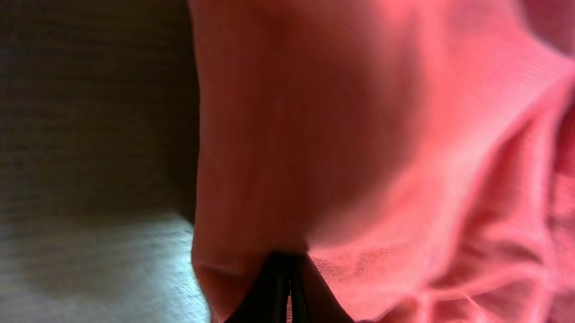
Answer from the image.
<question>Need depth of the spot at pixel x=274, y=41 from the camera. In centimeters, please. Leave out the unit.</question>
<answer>9.1</answer>
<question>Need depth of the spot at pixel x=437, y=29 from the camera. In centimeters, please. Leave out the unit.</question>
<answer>11.0</answer>
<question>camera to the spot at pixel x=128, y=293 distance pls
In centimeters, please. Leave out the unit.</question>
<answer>9.7</answer>
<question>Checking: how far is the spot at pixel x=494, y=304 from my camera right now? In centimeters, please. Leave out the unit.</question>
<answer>16.7</answer>
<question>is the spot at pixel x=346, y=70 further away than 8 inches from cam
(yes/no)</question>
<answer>No.</answer>
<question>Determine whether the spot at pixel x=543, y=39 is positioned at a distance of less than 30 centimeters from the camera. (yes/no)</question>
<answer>Yes.</answer>
